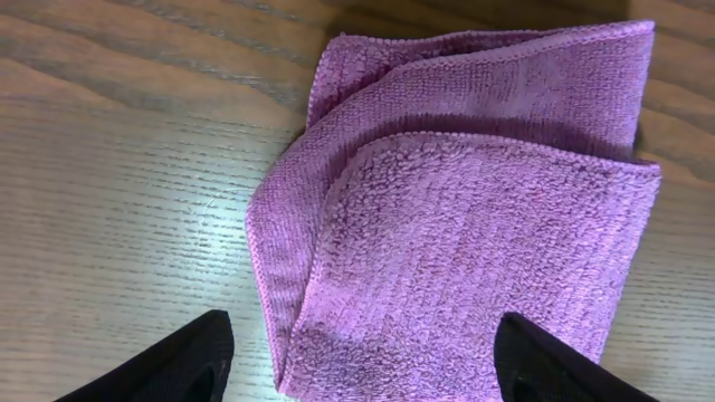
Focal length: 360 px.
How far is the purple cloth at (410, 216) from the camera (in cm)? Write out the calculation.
True size ≈ 16.1 cm
Edges: (246, 223), (649, 207)
Apparent size = sqrt((649 - 246)^2 + (223 - 207)^2) = 403 px
Distance = focal length * true size / apparent size = 360 * 16.1 / 403 = 14.4 cm
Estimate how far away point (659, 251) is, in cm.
18.4
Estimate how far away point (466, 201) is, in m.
0.141
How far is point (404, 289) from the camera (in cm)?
15.4
